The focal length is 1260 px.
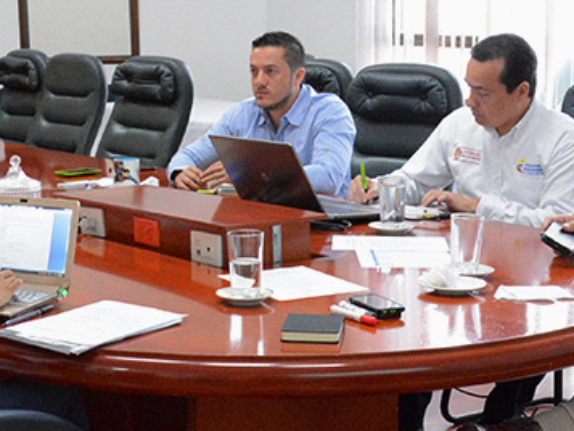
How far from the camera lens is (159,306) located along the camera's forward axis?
7.30 feet

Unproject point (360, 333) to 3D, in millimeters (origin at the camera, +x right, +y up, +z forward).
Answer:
(118, -191, 2046)

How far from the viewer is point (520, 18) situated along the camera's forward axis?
20.2 feet

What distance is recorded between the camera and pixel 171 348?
6.42 ft

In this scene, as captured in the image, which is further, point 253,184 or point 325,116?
point 325,116

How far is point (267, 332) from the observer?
205 centimetres

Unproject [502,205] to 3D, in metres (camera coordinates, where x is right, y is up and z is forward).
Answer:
(0.58, 0.03, 3.49)

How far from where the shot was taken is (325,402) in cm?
248

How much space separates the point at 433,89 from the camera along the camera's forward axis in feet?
13.9

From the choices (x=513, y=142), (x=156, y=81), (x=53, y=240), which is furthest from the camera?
(x=156, y=81)

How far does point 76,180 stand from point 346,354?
2071 millimetres

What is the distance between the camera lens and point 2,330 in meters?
2.06

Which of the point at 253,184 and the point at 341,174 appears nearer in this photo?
the point at 253,184

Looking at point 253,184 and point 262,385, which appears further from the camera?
point 253,184

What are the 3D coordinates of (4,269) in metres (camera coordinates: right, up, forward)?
(-0.53, -0.10, 2.32)

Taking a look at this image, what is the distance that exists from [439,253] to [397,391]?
31.8 inches

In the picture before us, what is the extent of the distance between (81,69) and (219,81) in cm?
286

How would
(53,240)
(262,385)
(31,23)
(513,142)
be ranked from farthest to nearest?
(31,23) → (513,142) → (53,240) → (262,385)

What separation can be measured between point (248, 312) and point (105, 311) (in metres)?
0.25

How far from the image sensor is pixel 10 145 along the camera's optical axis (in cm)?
509

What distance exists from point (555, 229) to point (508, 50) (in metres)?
0.96

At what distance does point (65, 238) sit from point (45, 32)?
592 centimetres

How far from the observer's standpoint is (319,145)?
3929mm
